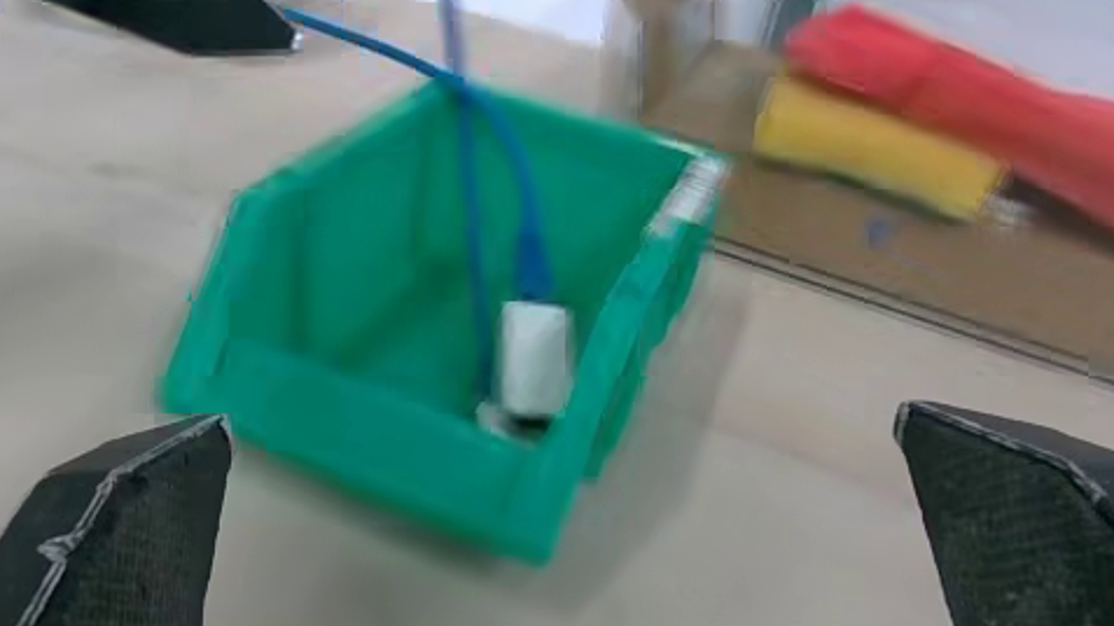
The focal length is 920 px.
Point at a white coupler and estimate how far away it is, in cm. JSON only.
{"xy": [535, 356], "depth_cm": 26.7}
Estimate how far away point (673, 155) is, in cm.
32.7
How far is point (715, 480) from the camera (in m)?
0.295
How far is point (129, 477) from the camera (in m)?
0.076
